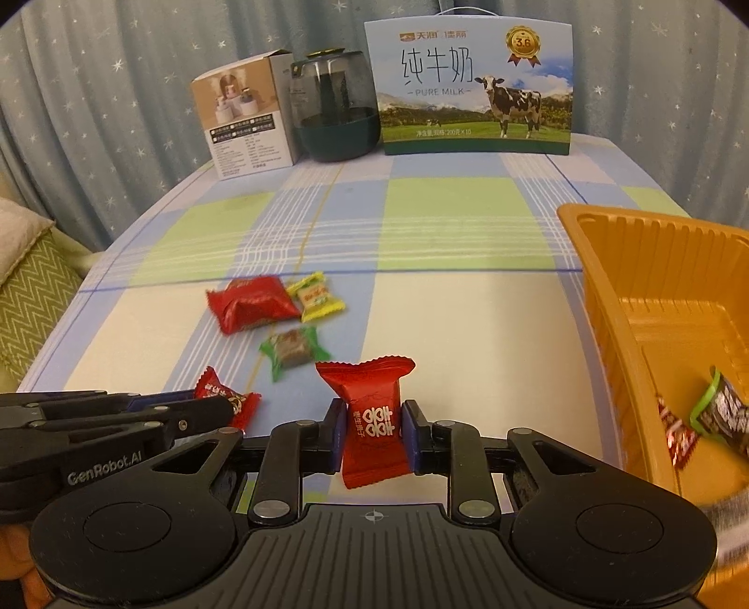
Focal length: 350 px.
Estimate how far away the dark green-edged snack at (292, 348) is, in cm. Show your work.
Actual size ≈ 2.3 cm
Edges: (286, 332), (300, 365)
Apparent size = √((300 - 286)² + (365 - 332)²) = 36 px
Depth = focal length × actual size / apparent size = 350 × 2.3 / 36 = 22.4 cm
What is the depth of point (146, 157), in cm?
69.2
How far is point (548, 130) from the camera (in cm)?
39.0
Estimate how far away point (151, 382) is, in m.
0.234
